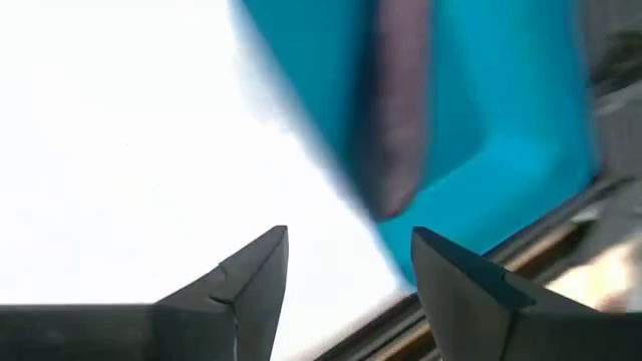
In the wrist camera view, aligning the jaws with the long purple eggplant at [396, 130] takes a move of 1.2 inches to the right and 0.8 inches up.
